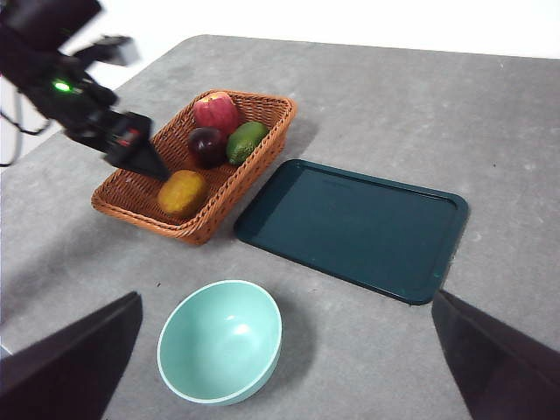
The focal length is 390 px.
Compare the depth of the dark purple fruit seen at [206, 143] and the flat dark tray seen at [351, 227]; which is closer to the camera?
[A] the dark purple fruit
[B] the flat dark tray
B
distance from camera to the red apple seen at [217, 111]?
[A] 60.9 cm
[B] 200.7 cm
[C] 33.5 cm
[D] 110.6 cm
A
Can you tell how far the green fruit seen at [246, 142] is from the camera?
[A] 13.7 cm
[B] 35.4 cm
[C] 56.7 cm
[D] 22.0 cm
C
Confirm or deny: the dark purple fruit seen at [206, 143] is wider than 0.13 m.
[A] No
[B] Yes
A
